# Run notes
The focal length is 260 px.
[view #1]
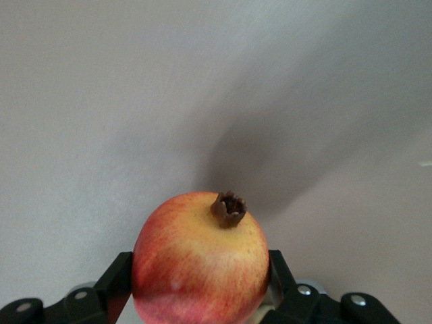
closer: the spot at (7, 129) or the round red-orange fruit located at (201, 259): round red-orange fruit located at (201, 259)
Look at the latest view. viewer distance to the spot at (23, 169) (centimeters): 22
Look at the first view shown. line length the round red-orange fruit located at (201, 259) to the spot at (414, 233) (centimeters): 19
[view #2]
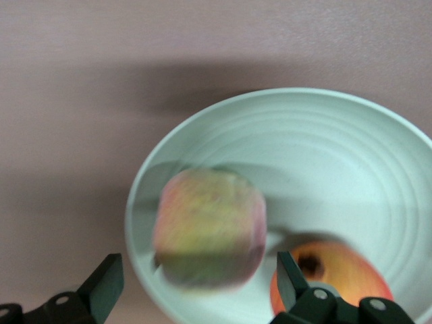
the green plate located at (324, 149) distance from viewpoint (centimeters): 18
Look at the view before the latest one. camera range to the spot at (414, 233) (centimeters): 21
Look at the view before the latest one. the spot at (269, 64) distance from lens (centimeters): 18
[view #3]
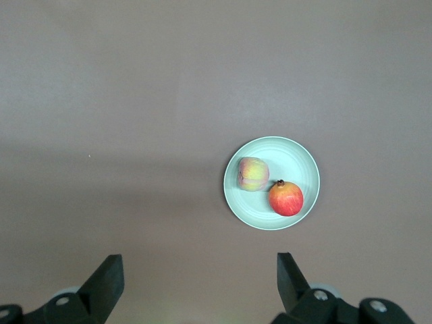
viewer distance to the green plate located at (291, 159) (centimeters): 63
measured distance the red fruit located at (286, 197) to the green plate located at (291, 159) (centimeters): 10
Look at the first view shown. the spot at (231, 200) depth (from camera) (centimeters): 14
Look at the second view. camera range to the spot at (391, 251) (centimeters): 20
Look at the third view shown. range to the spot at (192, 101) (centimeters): 62
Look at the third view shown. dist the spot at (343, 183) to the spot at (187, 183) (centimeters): 38
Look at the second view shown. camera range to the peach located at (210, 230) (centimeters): 15
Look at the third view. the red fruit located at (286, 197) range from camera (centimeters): 58
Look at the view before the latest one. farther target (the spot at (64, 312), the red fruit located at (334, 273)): red fruit located at (334, 273)
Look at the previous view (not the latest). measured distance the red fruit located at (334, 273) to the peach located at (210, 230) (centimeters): 9
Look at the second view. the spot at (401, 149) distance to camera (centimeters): 17
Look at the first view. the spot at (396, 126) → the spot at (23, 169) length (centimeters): 30
